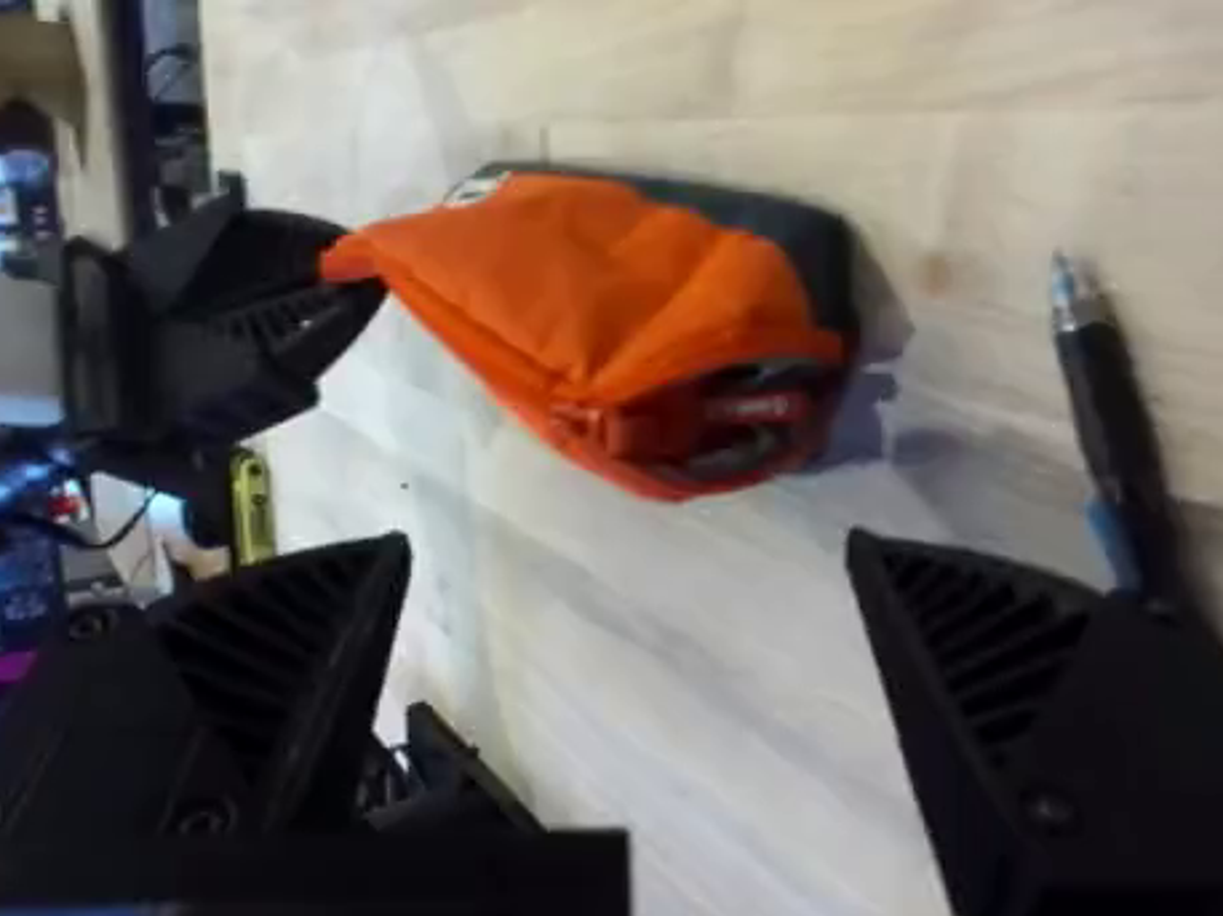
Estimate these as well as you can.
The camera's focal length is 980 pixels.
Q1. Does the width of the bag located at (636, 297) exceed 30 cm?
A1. no

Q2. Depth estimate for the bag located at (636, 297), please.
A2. about 26.6 cm

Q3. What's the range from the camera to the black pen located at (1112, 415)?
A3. about 21.1 cm

